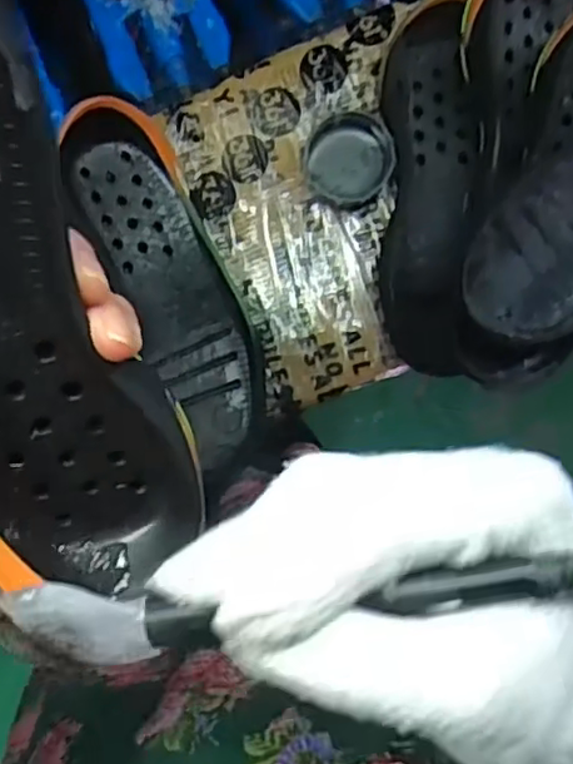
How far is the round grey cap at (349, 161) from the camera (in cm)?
52.7
